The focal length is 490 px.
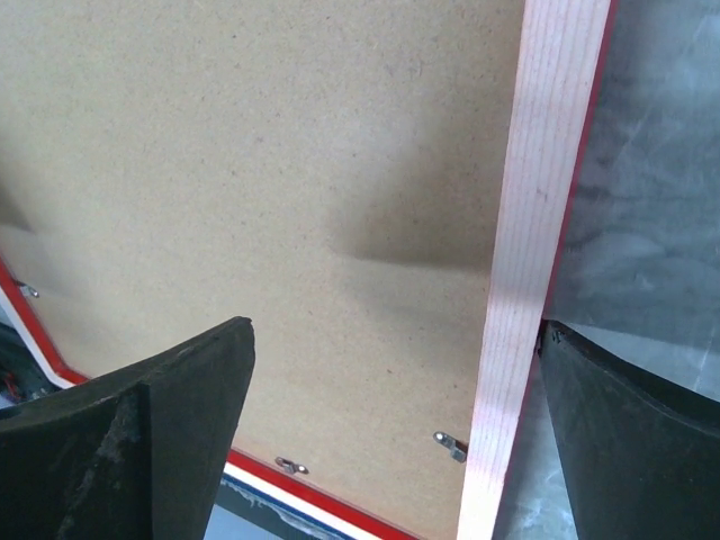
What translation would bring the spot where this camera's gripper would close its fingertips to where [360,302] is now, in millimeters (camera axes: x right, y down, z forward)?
(-10, -6, 34)

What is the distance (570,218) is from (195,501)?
118 mm

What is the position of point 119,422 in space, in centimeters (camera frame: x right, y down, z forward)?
(-4.0, 2.6, 8.6)

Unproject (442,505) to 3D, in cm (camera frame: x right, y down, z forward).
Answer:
(4.0, 11.5, 23.4)

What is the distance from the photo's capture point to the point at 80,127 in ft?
0.696

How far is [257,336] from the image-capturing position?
23.1cm

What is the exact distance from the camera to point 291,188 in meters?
0.169

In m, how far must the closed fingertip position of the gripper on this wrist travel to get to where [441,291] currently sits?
0.023

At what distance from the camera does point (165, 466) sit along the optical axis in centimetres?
10.1

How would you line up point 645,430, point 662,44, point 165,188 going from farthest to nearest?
point 165,188, point 662,44, point 645,430

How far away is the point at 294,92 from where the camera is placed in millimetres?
148

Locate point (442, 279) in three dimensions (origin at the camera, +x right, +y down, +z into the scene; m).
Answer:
(0.027, 0.003, 0.158)

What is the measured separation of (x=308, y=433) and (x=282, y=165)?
151 mm

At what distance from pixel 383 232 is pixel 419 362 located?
0.056m

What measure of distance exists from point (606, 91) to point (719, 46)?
0.077 feet

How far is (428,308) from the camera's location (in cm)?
16.8

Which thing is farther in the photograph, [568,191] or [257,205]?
[257,205]

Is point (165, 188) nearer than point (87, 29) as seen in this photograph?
No

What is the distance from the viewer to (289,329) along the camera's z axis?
214 mm

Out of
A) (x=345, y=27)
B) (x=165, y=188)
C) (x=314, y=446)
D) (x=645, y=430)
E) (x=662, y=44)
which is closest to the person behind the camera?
(x=645, y=430)

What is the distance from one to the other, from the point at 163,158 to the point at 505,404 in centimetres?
15.7

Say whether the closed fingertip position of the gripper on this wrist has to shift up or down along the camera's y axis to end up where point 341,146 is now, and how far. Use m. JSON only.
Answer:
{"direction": "up", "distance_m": 0.056}

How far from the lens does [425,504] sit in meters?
0.241

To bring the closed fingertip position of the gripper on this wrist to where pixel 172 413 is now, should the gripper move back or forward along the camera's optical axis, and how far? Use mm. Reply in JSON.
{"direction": "back", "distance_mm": 46}

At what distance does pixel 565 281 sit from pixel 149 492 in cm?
11.9

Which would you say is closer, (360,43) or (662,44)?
(662,44)

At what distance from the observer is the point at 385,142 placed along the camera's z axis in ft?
0.466
